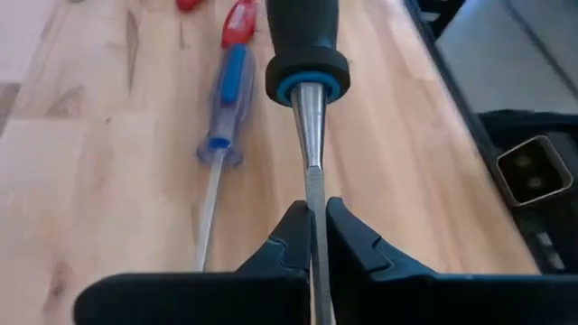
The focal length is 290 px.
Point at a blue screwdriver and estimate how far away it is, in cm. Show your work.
Pixel: (219, 153)
Edge pixels: (197, 154), (241, 161)
Apparent size = √((241 - 197)² + (161 - 154)²) = 45 px
Real size ≈ 3.3 cm
Depth = focal length · real size / apparent size = 290 · 3.3 / 45 = 21.3 cm
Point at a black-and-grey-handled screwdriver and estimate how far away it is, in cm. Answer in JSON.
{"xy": [308, 69], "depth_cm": 10.4}
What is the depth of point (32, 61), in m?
0.216
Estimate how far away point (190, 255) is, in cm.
17.2
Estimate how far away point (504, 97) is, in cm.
151.4
